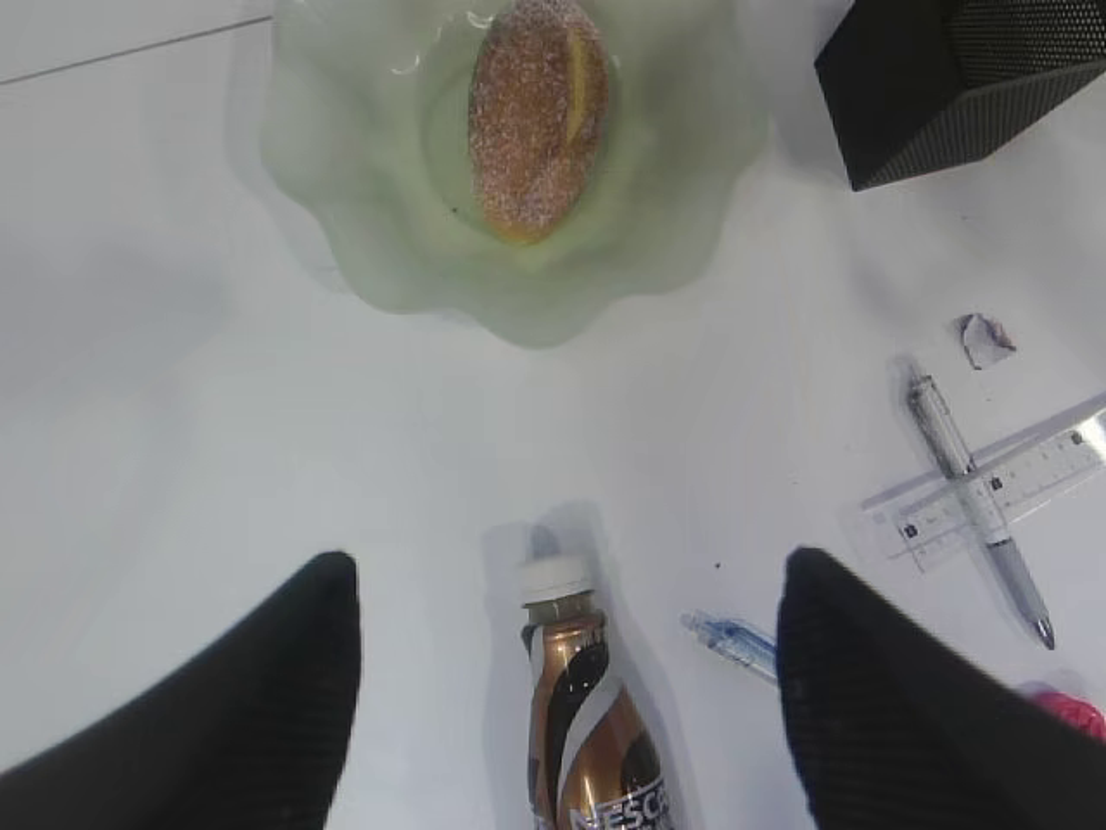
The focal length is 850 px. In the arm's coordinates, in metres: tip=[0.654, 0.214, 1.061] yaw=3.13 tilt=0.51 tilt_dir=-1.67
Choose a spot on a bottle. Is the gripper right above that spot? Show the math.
Bottle: at (586, 716)
Spot straight below the gripper: (531, 534)
Error right in the image ≈ 0.023 m
Error up in the image ≈ -0.070 m
Image right, in the arm's axes = (cos(yaw), sin(yaw)) = (cos(3.13), sin(3.13)) = (-1.000, 0.012)
Image up, in the arm's axes = (-sin(yaw), cos(yaw)) = (-0.012, -1.000)
Move = error right × image right + error up × image up = 0.023 × (-1.000, 0.012) + (-0.070) × (-0.012, -1.000) = (-0.022, 0.070) m
Target = tip + move = (0.654, 0.214) + (-0.022, 0.070) = (0.632, 0.284) m
Length of the move = √((-0.022)² + 0.070²) = 0.073 m
Lined up (within 0.02 m)? 0.073 ≥ 0.02, so no
